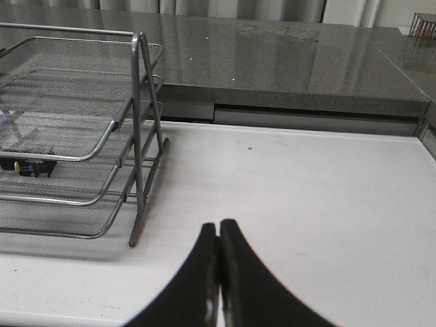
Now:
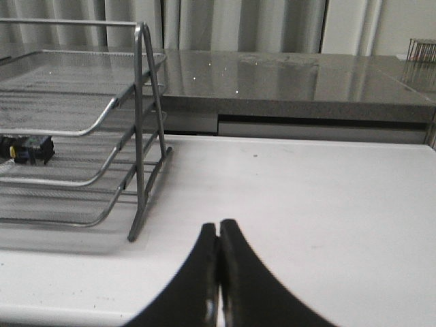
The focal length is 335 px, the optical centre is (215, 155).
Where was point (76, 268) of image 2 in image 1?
[83, 275]
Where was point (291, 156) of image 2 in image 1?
[285, 149]
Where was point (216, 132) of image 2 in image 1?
[212, 119]
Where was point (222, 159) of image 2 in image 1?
[218, 151]
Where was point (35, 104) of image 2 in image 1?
[34, 114]
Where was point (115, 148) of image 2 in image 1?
[115, 167]
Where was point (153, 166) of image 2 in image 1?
[151, 163]
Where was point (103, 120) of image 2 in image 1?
[102, 144]
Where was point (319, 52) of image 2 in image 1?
[320, 21]
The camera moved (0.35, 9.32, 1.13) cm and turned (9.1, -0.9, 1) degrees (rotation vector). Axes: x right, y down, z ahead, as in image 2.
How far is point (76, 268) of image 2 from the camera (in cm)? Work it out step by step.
In image 1: (83, 275)
Lens distortion: small
With the camera's turn undone = (83, 275) rotated by (-9.1, 0.9, -1) degrees = (82, 341)
Parallax in y = 341 - 268 = 73 px
Pixels from centre = 341 - 155 = 186 px
Depth = (focal length * move down - pixels from centre * move ahead) / parallax = (335 * 9.32 - 186 * 1.13) / 73 = (3122.2 - 210.18) / 73 = 2912.02 / 73 = 39.9 cm
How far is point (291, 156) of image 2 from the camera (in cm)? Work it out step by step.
In image 1: (285, 149)
Lens distortion: small
With the camera's turn undone = (285, 149) rotated by (-9.1, 0.9, -1) degrees = (292, 201)
Parallax in y = 201 - 156 = 45 px
Pixels from centre = 201 - 155 = 46 px
Depth = (focal length * move down - pixels from centre * move ahead) / parallax = (335 * 9.32 - 46 * 1.13) / 45 = (3122.2 - 51.98) / 45 = 3070.22 / 45 = 68.2 cm
